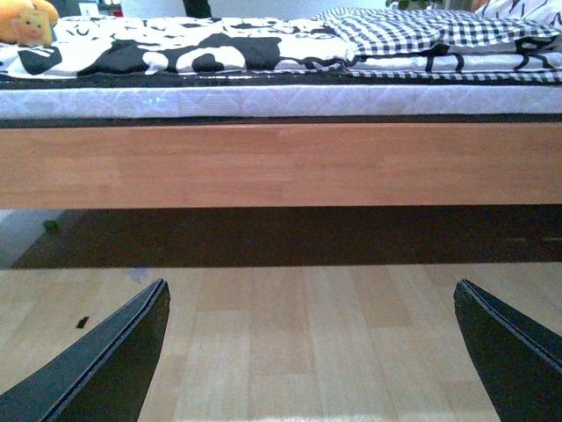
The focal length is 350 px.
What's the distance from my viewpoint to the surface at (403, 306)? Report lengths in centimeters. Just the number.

85.9

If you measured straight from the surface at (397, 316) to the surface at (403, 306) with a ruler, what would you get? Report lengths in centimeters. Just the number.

4.0

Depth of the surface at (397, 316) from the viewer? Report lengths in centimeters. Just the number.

83.1

